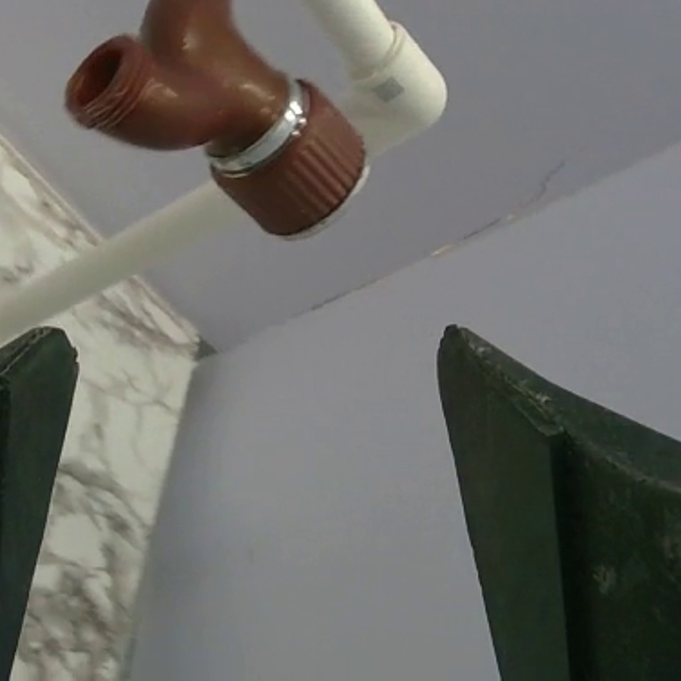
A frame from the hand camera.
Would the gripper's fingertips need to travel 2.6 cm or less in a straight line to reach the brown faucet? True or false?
false
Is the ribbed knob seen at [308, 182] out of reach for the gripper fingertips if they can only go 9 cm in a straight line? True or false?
false
